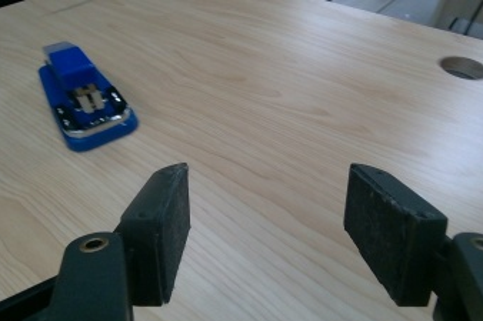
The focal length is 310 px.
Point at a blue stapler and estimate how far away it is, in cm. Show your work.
Position in the image: (93, 114)
Edges: (51, 106), (108, 80)
Size in the image = √((108 − 51)² + (106 − 80)²) = 63 px
True size ≈ 5.1 cm
Depth = focal length × true size ÷ size in the image = 310 × 5.1 ÷ 63 = 25.1 cm
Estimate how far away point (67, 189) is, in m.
0.217
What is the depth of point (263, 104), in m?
0.283
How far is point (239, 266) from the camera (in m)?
0.180
